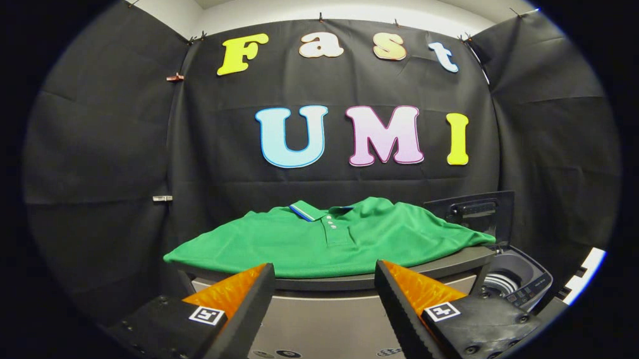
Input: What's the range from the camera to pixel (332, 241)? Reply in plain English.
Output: Approximately 11.0 in.
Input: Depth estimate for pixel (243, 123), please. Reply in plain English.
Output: Approximately 35.3 in.
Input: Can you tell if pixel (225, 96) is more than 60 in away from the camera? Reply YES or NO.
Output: NO
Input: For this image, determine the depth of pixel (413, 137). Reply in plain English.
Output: Estimated at 35.4 in.
